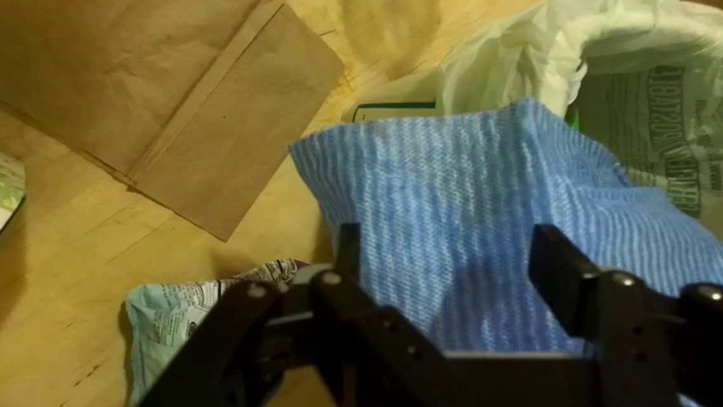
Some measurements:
Q: How far from the camera would you say the wipe at (433, 178) is? [cm] Use a full sentence.
A: The estimated depth of the wipe at (433, 178) from the camera is 18 cm.
Q: Checking: how far is point (30, 384) from my camera right now? [cm] Use a full sentence.
A: Point (30, 384) has a depth from the camera of 29 cm.
Q: Distance of point (239, 1) from the lens? [cm] Use a full sentence.
A: Relative to the camera, point (239, 1) sits at a depth of 32 cm.
Q: Which is the far one, point (587, 14) or point (149, 348)? Use a full sentence.
A: When point (587, 14) and point (149, 348) are compared by camera distance, the farther is point (149, 348).
Q: If I drew a straight line from point (587, 14) to the wipe at (433, 178), how long would it be? [cm] Tell me briefly.
A: Straight-line distance, point (587, 14) to the wipe at (433, 178): 11 cm.
Q: Which is farther away in this picture, point (425, 133) or point (14, 270)? Use a full sentence.
A: Of point (425, 133) and point (14, 270), the more remote from the camera is point (14, 270).
Q: Point (574, 114) — depth? [cm] Use a full sentence.
A: Point (574, 114) is at a depth of 27 cm.
Q: I'd like to know the distance between point (425, 133) and point (14, 270). [cm] Use a full sentence.
A: Point (14, 270) lies at a distance from point (425, 133) of about 25 cm.
